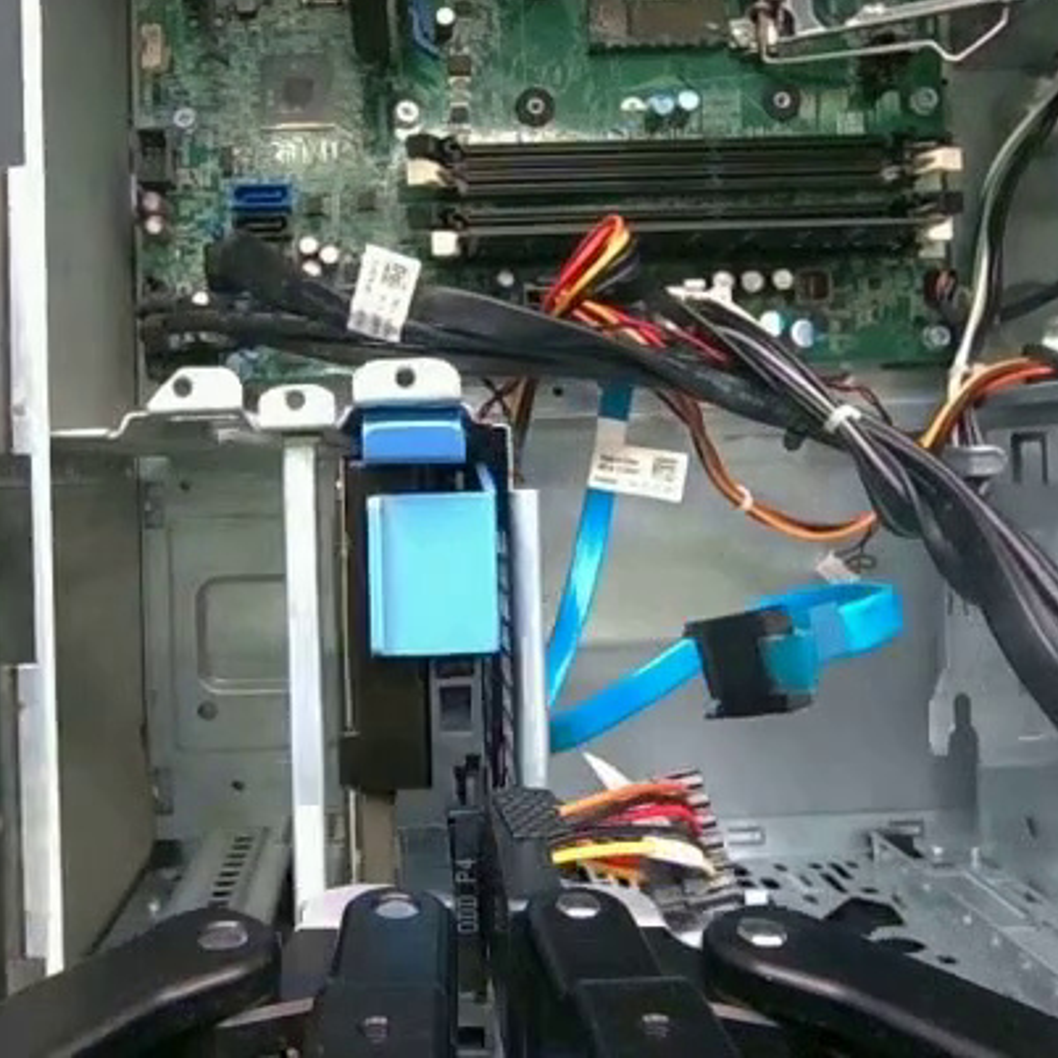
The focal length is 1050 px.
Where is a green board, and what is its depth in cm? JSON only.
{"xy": [217, 72], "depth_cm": 31.3}
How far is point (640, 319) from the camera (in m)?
0.268
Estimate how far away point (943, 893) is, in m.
0.284
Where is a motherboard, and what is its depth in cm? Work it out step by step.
Position in the image: (446, 25)
Edge pixels: (135, 78), (940, 78)
Span in the image = 940 - 135 = 805 px
True span ≈ 24.3 cm
Depth = focal length × true span / span in the image = 1050 × 24.3 / 805 = 31.7 cm
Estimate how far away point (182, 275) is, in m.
0.310
